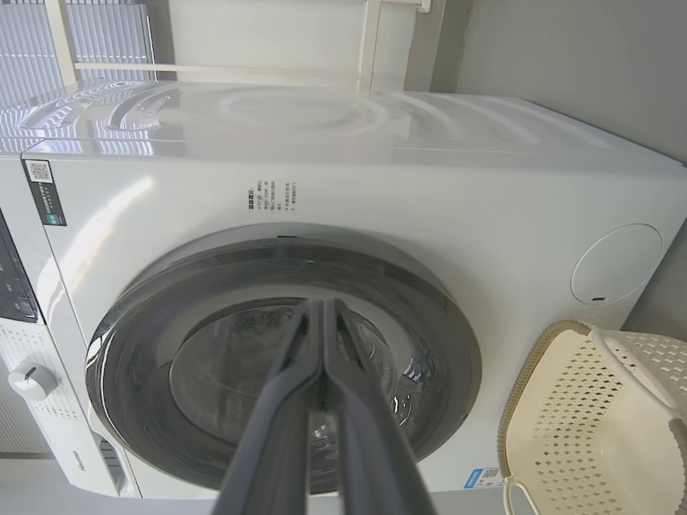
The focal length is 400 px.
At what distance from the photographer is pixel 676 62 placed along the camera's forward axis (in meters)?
0.457

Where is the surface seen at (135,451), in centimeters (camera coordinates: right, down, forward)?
(-25.4, 24.0, 46.9)

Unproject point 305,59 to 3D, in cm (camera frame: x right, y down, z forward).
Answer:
(-9.1, -49.0, 95.6)

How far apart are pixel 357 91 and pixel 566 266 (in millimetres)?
387

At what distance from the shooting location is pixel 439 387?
1.539 feet

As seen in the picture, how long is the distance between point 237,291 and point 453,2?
83.0 centimetres

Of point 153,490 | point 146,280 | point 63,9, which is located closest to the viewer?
point 146,280

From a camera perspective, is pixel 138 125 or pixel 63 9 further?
pixel 63 9

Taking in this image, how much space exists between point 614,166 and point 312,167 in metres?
0.291

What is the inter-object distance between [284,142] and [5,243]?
11.69 inches

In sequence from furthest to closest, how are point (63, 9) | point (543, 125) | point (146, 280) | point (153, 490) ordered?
1. point (63, 9)
2. point (153, 490)
3. point (543, 125)
4. point (146, 280)

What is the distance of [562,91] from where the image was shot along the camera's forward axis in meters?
0.632

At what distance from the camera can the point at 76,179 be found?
1.089ft

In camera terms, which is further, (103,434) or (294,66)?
(294,66)

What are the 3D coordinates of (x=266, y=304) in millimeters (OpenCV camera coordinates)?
(-77, 48, 397)

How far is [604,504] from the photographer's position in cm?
50.9

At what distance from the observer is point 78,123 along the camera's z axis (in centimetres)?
39.3

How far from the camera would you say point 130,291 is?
0.367 metres

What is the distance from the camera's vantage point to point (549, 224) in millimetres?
409

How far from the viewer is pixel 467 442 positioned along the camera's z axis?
2.017 feet

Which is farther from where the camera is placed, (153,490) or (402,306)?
(153,490)

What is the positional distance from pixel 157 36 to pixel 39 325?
0.772 m

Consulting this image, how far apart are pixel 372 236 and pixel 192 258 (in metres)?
0.170
